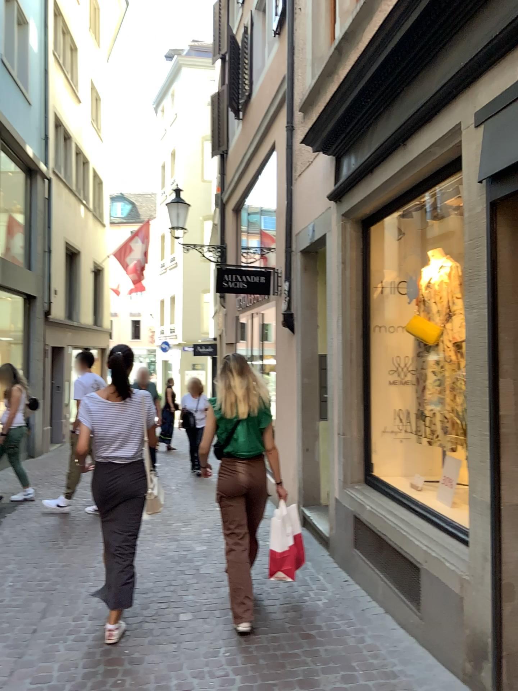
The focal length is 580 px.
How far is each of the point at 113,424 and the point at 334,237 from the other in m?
2.21

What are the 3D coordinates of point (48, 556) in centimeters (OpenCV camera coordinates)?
(-173, 173, 470)

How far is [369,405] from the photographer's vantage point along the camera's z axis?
4.58 metres

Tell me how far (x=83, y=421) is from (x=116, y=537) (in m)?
0.70

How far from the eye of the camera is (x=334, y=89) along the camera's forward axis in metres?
3.71

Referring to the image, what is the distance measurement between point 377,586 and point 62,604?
2038 mm

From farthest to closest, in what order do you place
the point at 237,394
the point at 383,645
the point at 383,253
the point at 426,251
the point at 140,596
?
1. the point at 383,253
2. the point at 426,251
3. the point at 140,596
4. the point at 237,394
5. the point at 383,645

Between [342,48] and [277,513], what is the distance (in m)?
2.99

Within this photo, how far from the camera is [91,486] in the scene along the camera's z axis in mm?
3422

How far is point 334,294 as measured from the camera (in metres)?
4.48

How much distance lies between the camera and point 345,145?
4.08 m

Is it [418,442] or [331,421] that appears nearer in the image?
[418,442]

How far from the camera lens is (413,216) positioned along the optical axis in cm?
428

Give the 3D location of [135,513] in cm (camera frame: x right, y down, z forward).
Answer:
(-73, 98, 335)

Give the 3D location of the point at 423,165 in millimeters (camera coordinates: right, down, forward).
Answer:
(883, -965, 3109)

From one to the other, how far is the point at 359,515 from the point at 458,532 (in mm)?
964

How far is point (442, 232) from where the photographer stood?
4.01 m

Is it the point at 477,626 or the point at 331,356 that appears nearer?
the point at 477,626

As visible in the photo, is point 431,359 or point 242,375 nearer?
point 242,375

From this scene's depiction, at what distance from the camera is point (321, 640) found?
3160 millimetres

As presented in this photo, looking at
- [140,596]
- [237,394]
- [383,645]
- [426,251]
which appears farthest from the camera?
[426,251]

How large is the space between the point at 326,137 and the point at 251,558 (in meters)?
2.96

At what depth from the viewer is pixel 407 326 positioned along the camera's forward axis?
4172 mm
